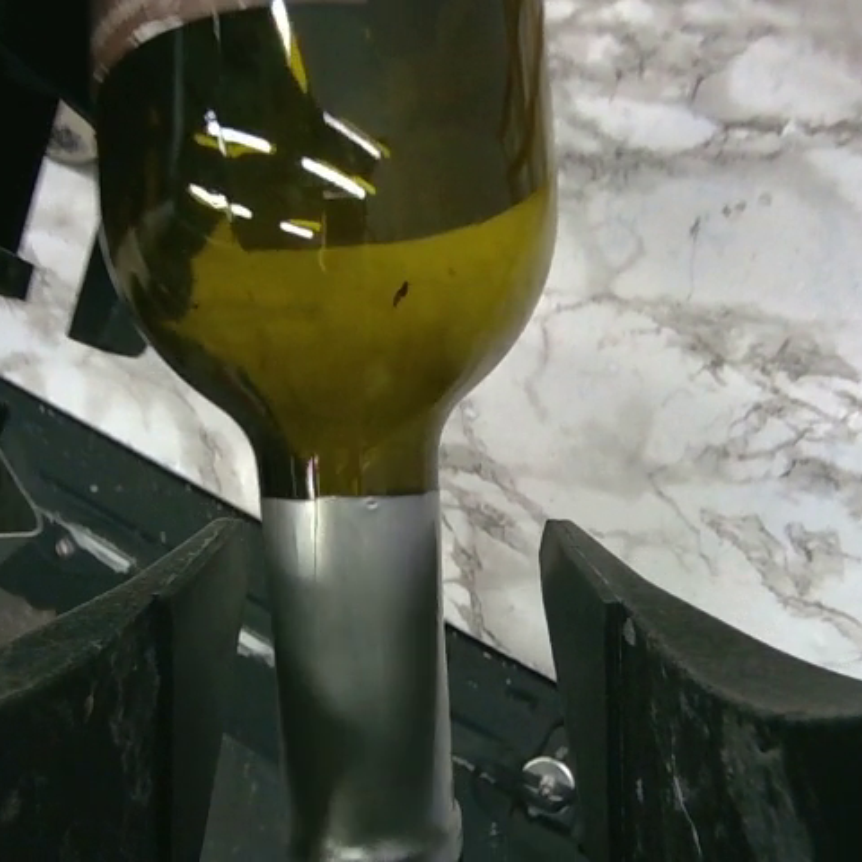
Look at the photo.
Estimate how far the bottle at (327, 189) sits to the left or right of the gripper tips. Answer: Maybe 0.007 meters left.
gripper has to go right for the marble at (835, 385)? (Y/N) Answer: Y
